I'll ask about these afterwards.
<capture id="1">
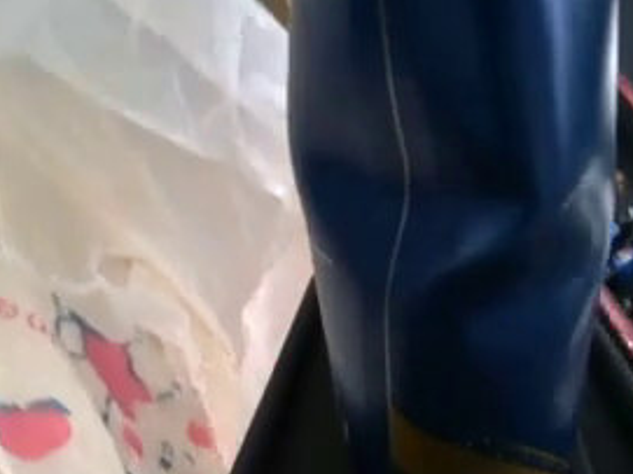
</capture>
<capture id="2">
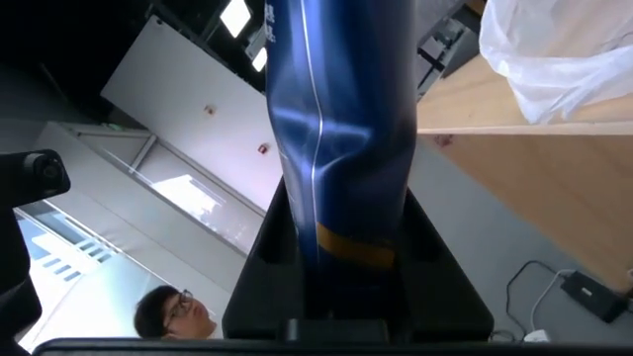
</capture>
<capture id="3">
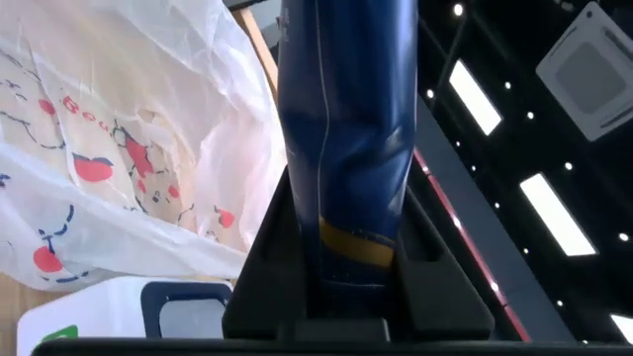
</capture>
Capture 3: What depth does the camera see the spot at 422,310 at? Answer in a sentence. It's about 6.7 cm away.
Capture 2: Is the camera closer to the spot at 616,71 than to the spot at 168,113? Yes.
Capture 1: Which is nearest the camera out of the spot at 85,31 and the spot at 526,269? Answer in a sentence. The spot at 526,269 is closer.
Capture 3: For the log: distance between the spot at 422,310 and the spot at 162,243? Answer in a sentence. The distance is about 15.3 cm.
